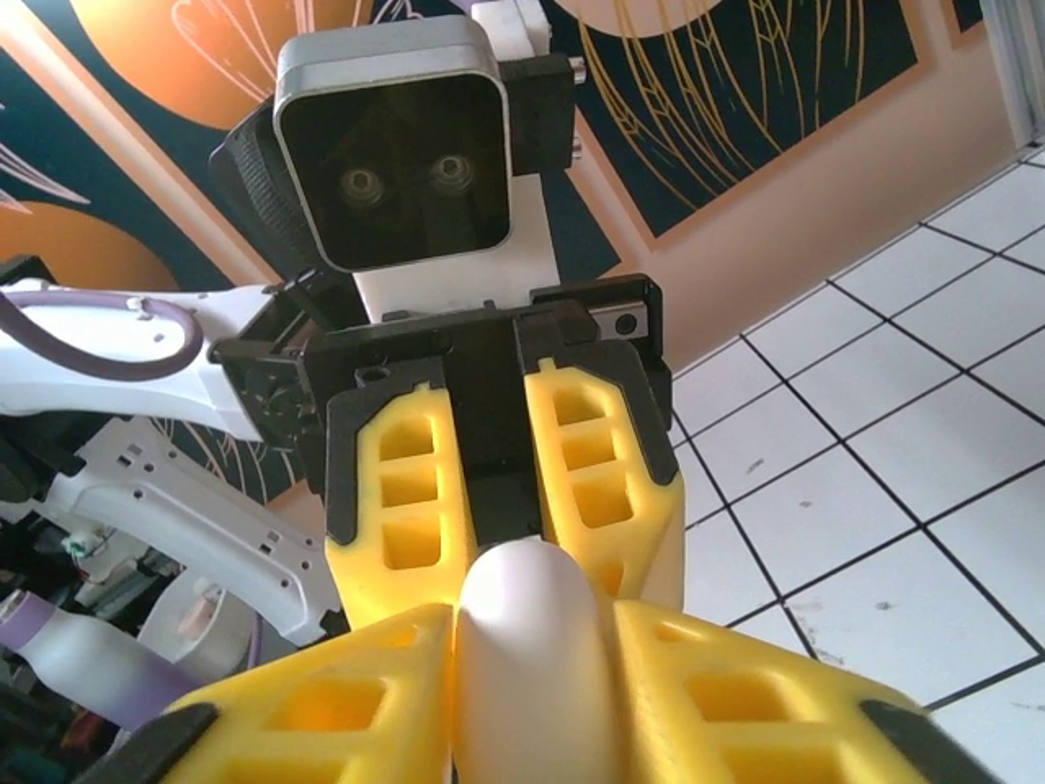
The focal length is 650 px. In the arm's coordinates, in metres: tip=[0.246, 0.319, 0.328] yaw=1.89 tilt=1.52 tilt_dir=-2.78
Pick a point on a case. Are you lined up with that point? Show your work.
Case: at (526, 629)
Going straight down, the gripper lands at: (536, 636)
Error right in the picture ≈ 0.005 m
Error up in the picture ≈ -0.009 m
Picture right, in the arm's axes = (cos(yaw), sin(yaw)) = (cos(1.89), sin(1.89)) = (-0.314, 0.949)
Picture up, in the arm's axes = (-sin(yaw), cos(yaw)) = (-0.949, -0.314)
Move = error right × picture right + error up × picture up = 0.005 × (-0.314, 0.949) + (-0.009) × (-0.949, -0.314) = (0.007, 0.008) m
Goal = tip + move = (0.246, 0.319) + (0.007, 0.008) = (0.253, 0.327) m
Distance to move = √(0.007² + 0.008²) = 0.011 m
Lined up (within 0.02 m)? 0.011 < 0.02, so yes
